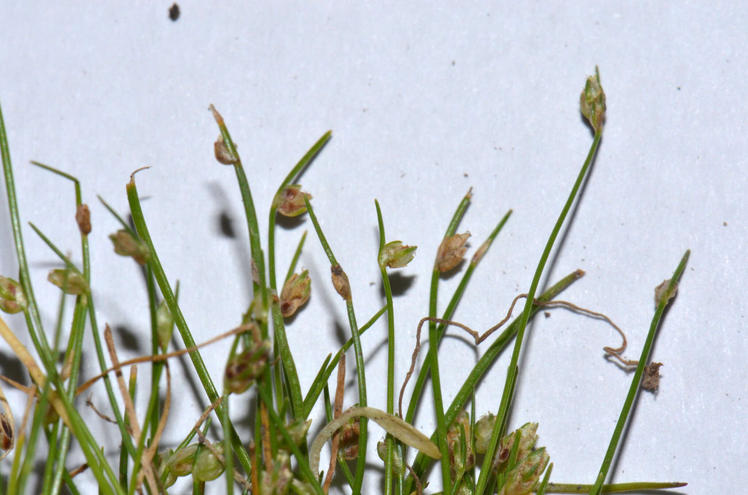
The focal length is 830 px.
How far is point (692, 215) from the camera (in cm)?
5.7
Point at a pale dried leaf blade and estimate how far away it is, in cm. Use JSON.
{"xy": [382, 421], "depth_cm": 4.6}
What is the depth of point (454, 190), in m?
0.058
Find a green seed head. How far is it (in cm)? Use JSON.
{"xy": [593, 102], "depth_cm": 5.2}
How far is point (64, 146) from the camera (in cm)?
6.1
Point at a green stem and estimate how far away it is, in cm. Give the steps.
Location: (180, 318)
Endpoints: (126, 188), (247, 472)
Span in the image = √((247 - 126)² + (472 - 188)²) = 309 px
Real span ≈ 1.8 cm
Distance = focal length · real span / span in the image = 830 · 1.8 / 309 = 4.8 cm
